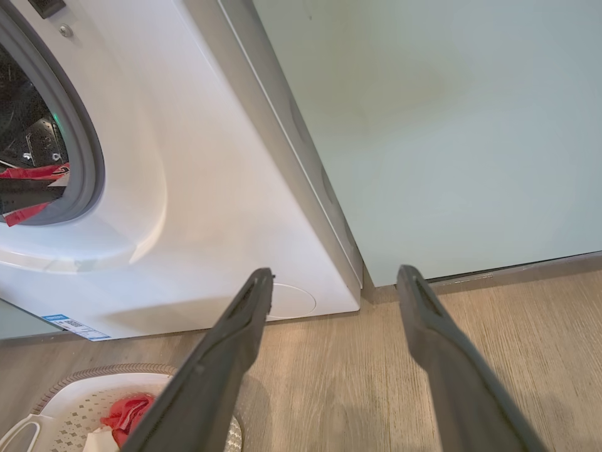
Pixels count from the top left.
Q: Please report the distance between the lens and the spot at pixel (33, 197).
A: About 375 mm
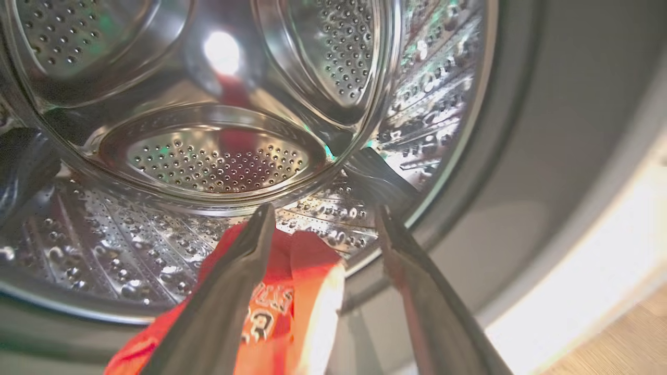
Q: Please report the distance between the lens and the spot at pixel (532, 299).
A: About 153 mm
